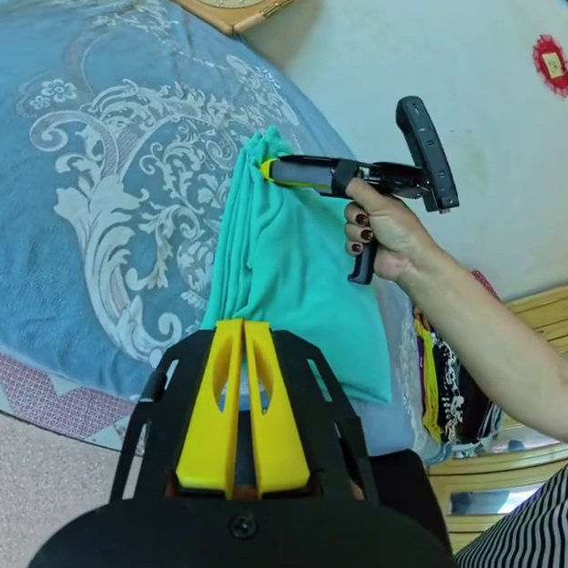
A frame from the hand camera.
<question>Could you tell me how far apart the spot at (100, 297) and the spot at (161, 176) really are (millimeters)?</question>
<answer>137 millimeters</answer>
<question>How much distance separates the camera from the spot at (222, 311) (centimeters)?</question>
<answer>20.4 centimeters</answer>
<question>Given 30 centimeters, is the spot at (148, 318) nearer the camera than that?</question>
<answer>yes</answer>
